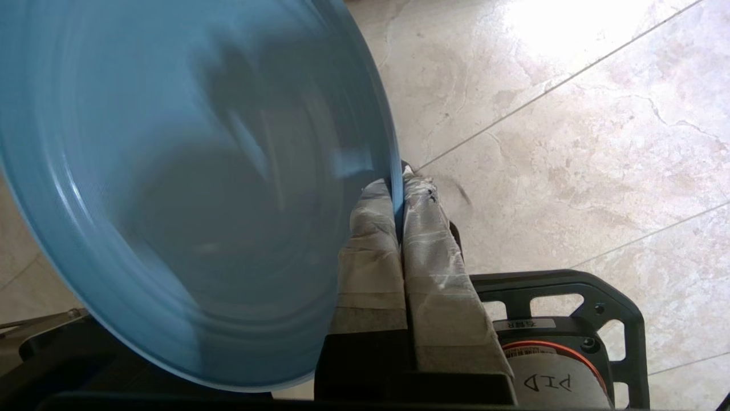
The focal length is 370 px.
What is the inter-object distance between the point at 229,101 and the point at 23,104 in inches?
3.38

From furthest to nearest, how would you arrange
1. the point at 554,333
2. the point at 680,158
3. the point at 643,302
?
the point at 643,302, the point at 680,158, the point at 554,333

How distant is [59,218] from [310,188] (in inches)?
4.80

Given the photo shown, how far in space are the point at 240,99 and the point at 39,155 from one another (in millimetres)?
96

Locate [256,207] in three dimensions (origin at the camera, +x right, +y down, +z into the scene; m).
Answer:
(-0.053, 0.000, 0.179)

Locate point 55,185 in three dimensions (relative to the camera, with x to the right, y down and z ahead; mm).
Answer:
(-146, -10, 171)

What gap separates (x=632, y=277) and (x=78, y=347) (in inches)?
34.29

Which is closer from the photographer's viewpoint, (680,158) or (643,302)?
(680,158)

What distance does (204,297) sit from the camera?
187mm

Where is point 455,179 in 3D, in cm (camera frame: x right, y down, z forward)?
(16.6, -5.1, 68.8)

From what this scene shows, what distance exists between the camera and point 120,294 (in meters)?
0.181

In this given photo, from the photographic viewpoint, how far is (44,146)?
165 millimetres

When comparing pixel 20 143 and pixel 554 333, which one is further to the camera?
pixel 554 333

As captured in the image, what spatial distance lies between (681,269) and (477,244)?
0.379 metres

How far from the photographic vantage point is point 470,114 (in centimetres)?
63.5

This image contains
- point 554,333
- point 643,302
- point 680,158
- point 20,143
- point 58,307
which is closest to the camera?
point 20,143

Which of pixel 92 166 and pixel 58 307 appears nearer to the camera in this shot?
pixel 92 166

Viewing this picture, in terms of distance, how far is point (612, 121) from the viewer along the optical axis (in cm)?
60.1

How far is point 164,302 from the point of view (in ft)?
0.612

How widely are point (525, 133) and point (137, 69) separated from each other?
1.988 ft

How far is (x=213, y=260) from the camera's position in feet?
0.614

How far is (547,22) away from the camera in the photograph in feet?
1.833

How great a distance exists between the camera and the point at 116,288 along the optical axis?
0.181 m
